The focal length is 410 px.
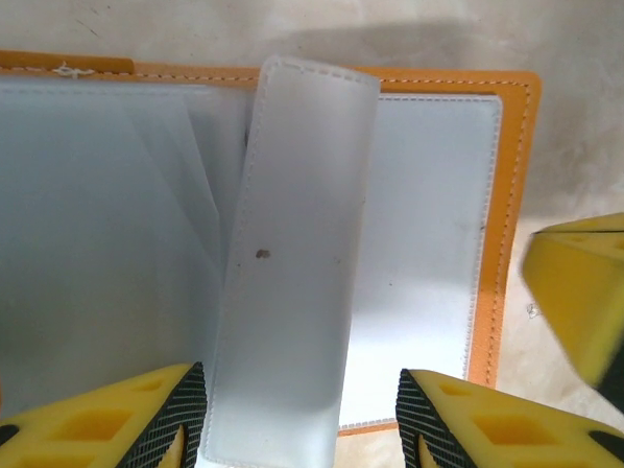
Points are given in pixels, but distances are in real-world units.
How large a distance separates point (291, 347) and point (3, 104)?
76 mm

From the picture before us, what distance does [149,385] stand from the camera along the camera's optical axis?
3.09 inches

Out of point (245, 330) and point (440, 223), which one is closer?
point (245, 330)

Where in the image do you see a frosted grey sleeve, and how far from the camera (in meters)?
[295, 265], 0.089 meters

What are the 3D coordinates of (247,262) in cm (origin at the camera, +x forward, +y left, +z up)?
(8.9, 1.4, -0.6)

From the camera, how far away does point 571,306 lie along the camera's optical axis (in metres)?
0.11

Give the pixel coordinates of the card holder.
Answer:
(514, 224)

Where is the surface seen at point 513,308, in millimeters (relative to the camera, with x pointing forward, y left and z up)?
(176, -86, -32)

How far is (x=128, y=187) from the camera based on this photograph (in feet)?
0.27

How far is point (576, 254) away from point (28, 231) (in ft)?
0.42

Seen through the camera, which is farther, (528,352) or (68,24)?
(528,352)

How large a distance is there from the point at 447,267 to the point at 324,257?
0.05 meters

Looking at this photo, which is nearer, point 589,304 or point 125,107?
point 125,107

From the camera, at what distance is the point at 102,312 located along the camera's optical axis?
0.09m

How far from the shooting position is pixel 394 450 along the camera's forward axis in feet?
0.52

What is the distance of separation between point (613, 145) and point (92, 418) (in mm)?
222

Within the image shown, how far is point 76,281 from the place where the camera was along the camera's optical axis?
0.273 feet

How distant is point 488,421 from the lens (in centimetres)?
7.2

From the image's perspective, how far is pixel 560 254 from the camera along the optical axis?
0.11m
